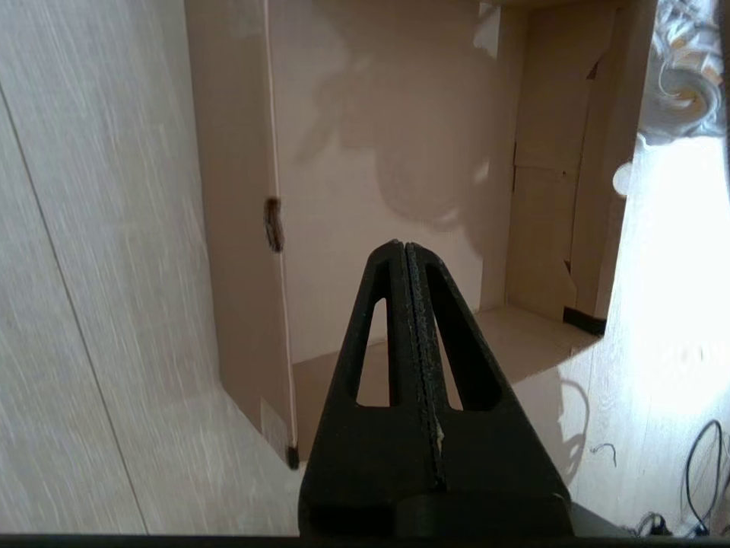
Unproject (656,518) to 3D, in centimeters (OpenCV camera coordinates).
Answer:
(56.8, 47.7, 95.3)

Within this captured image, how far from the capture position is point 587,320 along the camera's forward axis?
1.495 ft

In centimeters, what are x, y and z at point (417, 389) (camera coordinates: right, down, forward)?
(0.9, 2.0, 8.3)

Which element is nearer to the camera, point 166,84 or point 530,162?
point 166,84

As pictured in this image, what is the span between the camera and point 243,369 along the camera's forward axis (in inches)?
12.88

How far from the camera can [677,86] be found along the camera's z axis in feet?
1.575

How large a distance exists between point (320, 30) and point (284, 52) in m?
0.033

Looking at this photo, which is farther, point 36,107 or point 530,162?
point 530,162

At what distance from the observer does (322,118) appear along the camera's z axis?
0.364 meters

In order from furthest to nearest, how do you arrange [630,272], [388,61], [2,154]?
[630,272], [388,61], [2,154]

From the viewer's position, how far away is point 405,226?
16.95 inches

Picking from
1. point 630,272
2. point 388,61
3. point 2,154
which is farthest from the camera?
point 630,272

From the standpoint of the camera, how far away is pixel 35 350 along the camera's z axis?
30.4cm

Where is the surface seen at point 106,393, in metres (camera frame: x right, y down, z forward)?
(-0.178, 0.082, 0.333)

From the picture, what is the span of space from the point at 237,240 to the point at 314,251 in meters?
0.097

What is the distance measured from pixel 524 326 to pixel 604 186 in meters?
0.149

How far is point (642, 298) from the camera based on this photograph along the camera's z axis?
689mm

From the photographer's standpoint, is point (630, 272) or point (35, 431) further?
point (630, 272)

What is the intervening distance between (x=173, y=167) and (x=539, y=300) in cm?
35.8

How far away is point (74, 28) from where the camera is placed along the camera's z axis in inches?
10.92

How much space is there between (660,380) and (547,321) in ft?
1.461

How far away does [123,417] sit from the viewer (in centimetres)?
34.4

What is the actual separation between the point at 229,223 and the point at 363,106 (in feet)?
0.492
